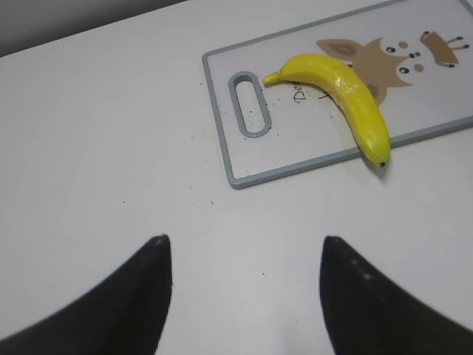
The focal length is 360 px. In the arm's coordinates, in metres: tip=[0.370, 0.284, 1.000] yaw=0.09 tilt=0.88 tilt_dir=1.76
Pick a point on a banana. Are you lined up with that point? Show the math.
Banana: at (321, 70)
Where the gripper would land if it went straight down: (271, 336)
Offset right in the image ≈ 0.070 m
Offset up in the image ≈ 0.287 m
Image right, in the arm's axes = (cos(yaw), sin(yaw)) = (cos(0.09), sin(0.09)) = (0.996, 0.090)
Image up, in the arm's axes = (-sin(yaw), cos(yaw)) = (-0.090, 0.996)
Move = offset right × image right + offset up × image up = 0.070 × (0.996, 0.090) + 0.287 × (-0.090, 0.996) = (0.044, 0.292) m
Goal = tip + move = (0.370, 0.284) + (0.044, 0.292) = (0.414, 0.576) m
Length of the move = √(0.044² + 0.292²) = 0.295 m
Lined up (within 0.02 m)? 0.295 ≥ 0.02, so no
